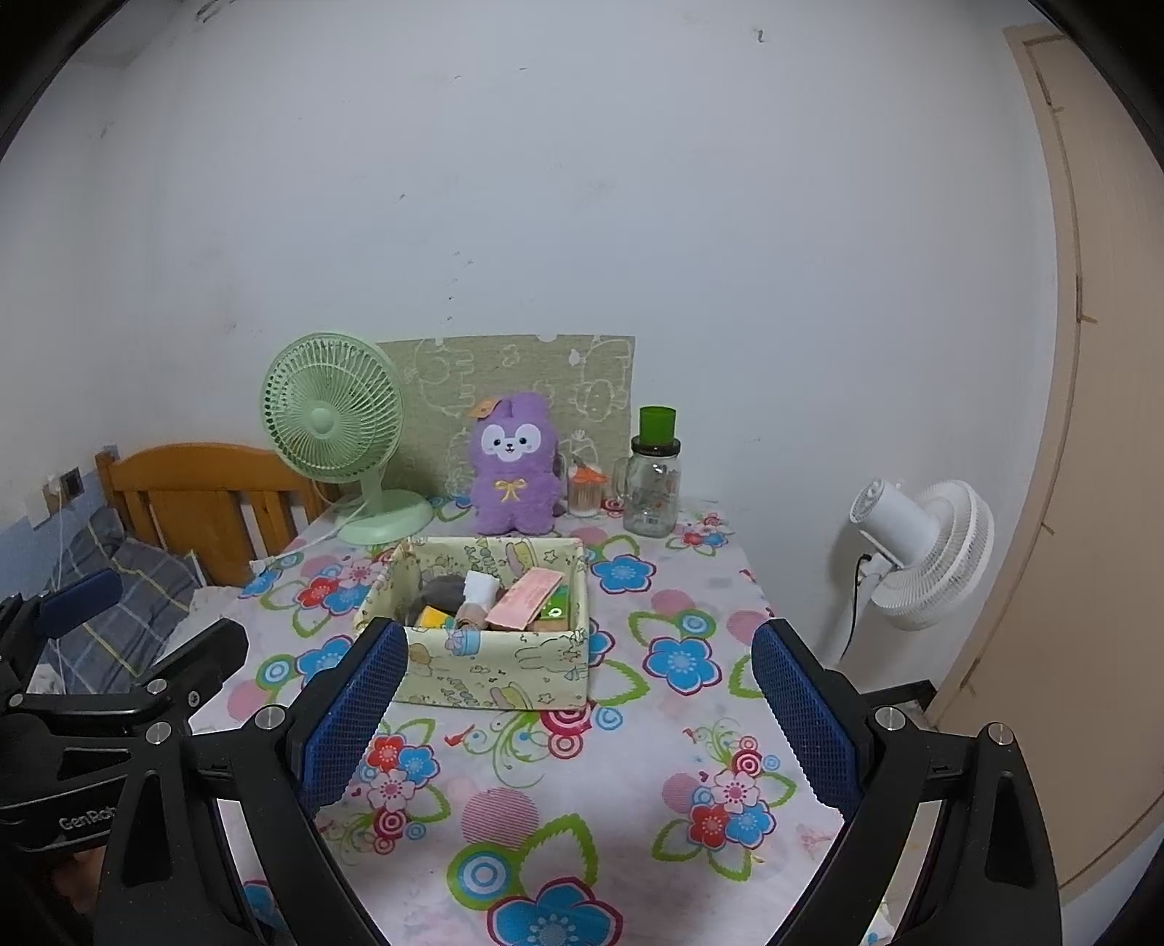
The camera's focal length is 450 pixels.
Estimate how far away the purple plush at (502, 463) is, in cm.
69.1
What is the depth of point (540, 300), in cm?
66.3
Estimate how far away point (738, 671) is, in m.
0.411
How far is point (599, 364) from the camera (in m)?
0.704
